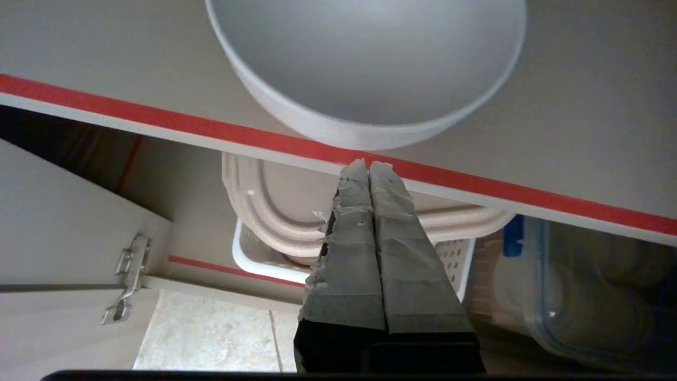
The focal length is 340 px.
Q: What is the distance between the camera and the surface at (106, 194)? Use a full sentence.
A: In this image, the depth of the surface at (106, 194) is roughly 36.5 centimetres.
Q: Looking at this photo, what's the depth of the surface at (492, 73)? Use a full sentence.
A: From where the picture was taken, the surface at (492, 73) is about 11.8 centimetres away.
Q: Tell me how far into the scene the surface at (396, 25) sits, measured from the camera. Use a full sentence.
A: The distance between the lens and the surface at (396, 25) is 15.7 centimetres.
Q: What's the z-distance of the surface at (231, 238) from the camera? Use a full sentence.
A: The camera is separated from the surface at (231, 238) by 56.0 centimetres.
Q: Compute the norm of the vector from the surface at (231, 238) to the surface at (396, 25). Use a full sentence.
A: The surface at (396, 25) lies at a distance from the surface at (231, 238) of about 47.6 centimetres.
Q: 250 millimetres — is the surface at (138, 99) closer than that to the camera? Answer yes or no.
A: Yes.
